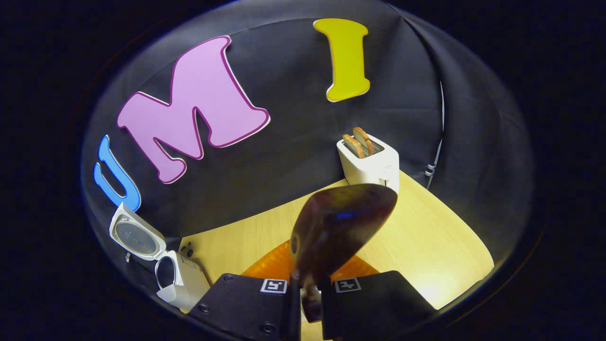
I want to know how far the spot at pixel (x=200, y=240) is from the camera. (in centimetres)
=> It's 53 cm away.
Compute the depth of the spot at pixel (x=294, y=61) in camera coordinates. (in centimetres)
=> Close to 24 cm.
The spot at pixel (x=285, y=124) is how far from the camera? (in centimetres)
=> Close to 37 cm.
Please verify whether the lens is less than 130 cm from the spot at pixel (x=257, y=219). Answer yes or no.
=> yes
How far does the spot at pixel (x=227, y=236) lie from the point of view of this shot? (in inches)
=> 20 in from the camera.
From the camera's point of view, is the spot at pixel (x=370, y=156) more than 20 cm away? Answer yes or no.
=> yes
